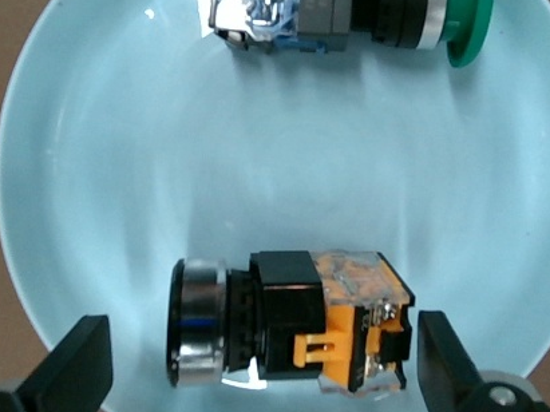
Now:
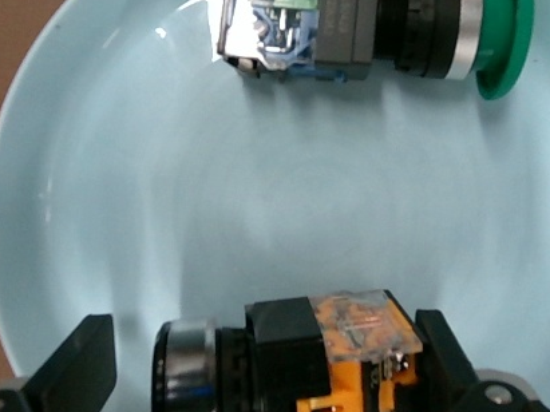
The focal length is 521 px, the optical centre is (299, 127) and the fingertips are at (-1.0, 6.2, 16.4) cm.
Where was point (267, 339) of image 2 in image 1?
[271, 281]
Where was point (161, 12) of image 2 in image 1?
out of view
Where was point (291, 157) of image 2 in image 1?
[278, 122]
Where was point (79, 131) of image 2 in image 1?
[83, 101]
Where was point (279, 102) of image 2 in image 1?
[266, 72]
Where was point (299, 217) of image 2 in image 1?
[287, 177]
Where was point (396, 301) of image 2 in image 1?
[388, 262]
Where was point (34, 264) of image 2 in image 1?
[46, 223]
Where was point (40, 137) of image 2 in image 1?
[47, 107]
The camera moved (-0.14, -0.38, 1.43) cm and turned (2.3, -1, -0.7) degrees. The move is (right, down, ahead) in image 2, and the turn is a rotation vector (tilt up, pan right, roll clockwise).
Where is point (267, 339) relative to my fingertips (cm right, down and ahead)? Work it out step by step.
Match in image 1: (271, 281)
Lens distortion: small
With the camera's turn undone = (271, 281) rotated by (-2.3, 1, 0.7) degrees = (278, 304)
Parallax in y = 304 - 339 = -35 px
Pixels from centre = 304 - 127 = 177 px
Depth = (focal length · move down - pixels from centre · move ahead) / parallax = (521 · (-0.38) - 177 · 1.43) / (-35) = (-197.98 - 253.11) / (-35) = -451.09 / (-35) = 12.9 cm
Right of the camera = (x - centre x) · depth / focal length = (267 - 299) · 12.9 / 521 = -0.8 cm
Down from the camera = (y - centre y) · depth / focal length = (339 - 127) · 12.9 / 521 = 5.2 cm
From the fingertips = (right, down, depth) - fingertips = (-0.8, 5.2, 12.9) - (-1.0, 6.2, 16.4) = (0.2, -1.0, -3.5) cm
If I closed now, would that point be between the fingertips? maybe
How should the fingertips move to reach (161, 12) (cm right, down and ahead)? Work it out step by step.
Match in image 1: out of view, so can't triangulate
Estimated depth ≈ 15.7 cm
Right of the camera = (x - centre x) · depth / focal length = (161 - 299) · 15.7 / 521 = -4.2 cm
Down from the camera = (y - centre y) · depth / focal length = (12 - 127) · 15.7 / 521 = -3.5 cm
From the fingertips = (right, down, depth) - fingertips = (-4.2, -3.5, 15.7) - (-1.0, 6.2, 16.4) = (-3.2, -9.7, -0.7) cm
If I closed now, would that point be between the fingertips? no
